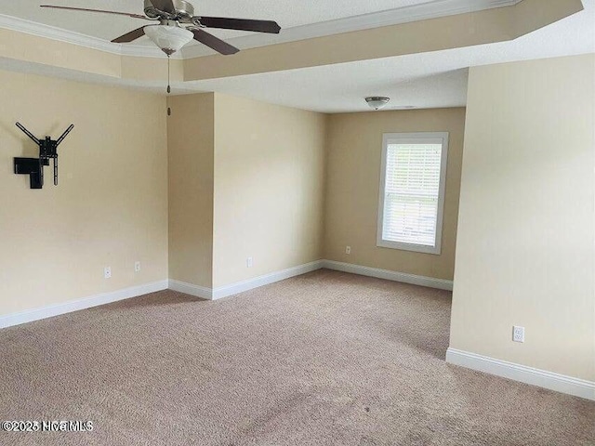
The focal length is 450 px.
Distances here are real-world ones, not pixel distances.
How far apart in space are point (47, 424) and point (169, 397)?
694mm

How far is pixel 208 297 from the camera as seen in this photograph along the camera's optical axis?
5098 mm

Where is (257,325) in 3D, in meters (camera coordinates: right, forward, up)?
(-0.38, 4.33, -0.98)

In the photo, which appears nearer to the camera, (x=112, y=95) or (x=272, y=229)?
(x=112, y=95)

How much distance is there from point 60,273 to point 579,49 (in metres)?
4.69

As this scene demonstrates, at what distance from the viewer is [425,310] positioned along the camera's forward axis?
493 cm

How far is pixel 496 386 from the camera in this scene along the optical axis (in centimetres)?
320

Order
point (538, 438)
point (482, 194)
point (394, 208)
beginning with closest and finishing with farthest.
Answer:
1. point (538, 438)
2. point (482, 194)
3. point (394, 208)

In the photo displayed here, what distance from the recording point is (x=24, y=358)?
3.47 m

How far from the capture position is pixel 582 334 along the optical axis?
3.06 metres

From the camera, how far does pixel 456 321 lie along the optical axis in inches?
139

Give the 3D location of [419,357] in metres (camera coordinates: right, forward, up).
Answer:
(1.00, 3.70, -1.10)

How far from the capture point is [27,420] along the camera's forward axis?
2641 mm

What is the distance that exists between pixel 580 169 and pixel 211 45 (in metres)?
2.48

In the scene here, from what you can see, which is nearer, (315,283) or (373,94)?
(373,94)

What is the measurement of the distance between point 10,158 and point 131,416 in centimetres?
267

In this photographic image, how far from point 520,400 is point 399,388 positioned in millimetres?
786

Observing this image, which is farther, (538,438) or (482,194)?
(482,194)

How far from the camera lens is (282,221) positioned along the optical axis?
6.02 meters

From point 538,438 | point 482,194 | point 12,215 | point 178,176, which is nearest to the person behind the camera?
point 538,438

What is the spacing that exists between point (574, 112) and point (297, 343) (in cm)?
270

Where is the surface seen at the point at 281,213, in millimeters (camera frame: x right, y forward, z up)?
(-215, 5984, 129)

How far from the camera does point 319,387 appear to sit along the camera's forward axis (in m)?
3.13
